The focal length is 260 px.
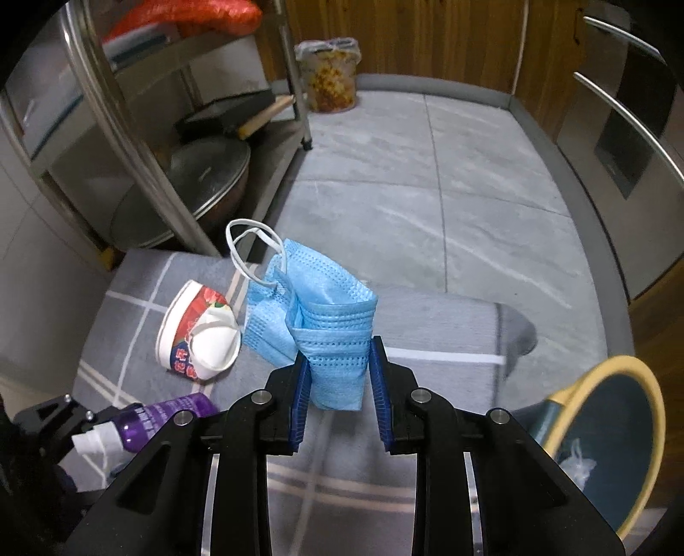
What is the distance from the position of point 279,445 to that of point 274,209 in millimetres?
633

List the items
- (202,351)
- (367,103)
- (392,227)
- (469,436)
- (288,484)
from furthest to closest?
(367,103)
(392,227)
(202,351)
(288,484)
(469,436)

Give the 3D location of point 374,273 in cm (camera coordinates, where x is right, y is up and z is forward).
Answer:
(6.1, 1.9, 51.0)

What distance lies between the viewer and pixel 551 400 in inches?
5.74

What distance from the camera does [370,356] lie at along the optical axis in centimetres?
11.0

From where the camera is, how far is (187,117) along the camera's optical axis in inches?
22.73

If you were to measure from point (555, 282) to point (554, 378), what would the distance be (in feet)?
0.728

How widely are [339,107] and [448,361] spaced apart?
1.009 metres

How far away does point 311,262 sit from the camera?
5.14 inches

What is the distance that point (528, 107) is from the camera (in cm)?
68.7

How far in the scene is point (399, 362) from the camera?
0.664 ft

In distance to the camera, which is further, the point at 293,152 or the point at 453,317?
the point at 293,152

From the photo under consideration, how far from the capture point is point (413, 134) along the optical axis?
76.4 centimetres

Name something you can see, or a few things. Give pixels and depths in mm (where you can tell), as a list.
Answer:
- blue mask (329, 325): 107 mm
- bin (616, 428)

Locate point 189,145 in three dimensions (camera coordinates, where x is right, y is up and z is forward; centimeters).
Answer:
(-34.4, 31.0, 45.7)

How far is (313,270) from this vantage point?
12.7 centimetres

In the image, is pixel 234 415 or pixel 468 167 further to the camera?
pixel 468 167

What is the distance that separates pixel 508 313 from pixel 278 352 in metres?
0.216
